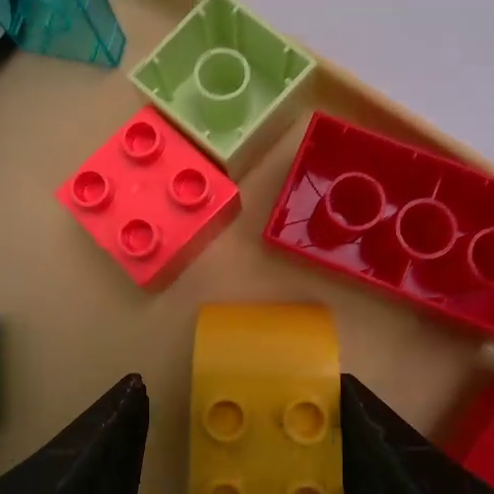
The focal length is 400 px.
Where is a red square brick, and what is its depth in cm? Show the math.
Pixel: (146, 197)
Edge pixels: (100, 148), (202, 250)
Size in pixels = √((202 − 100)² + (250 − 148)²) = 144 px
True size ≈ 3.4 cm
Distance = focal length × true size ÷ size in pixels = 400 × 3.4 ÷ 144 = 9.4 cm
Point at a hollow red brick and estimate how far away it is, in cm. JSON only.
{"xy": [413, 227], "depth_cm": 9.4}
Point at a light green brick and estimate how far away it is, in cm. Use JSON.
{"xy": [222, 83], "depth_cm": 10.2}
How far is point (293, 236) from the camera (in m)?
0.10
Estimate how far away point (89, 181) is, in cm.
9.4
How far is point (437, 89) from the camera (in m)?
0.12
